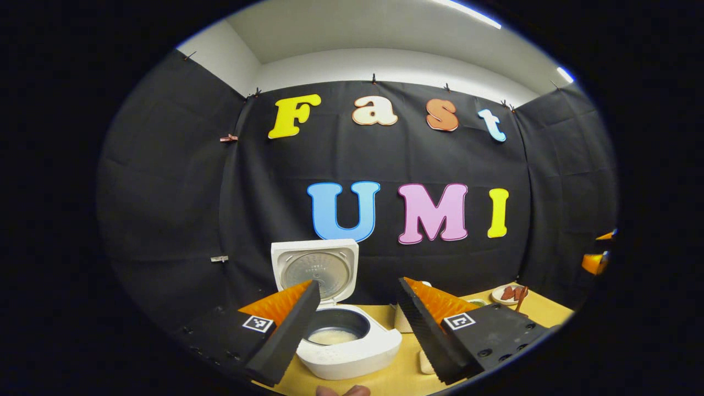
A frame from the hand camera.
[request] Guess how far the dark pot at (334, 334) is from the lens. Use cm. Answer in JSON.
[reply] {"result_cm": 39.8}
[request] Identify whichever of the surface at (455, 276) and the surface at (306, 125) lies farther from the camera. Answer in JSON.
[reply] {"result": "surface at (306, 125)"}
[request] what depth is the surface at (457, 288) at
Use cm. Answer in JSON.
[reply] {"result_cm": 67.7}
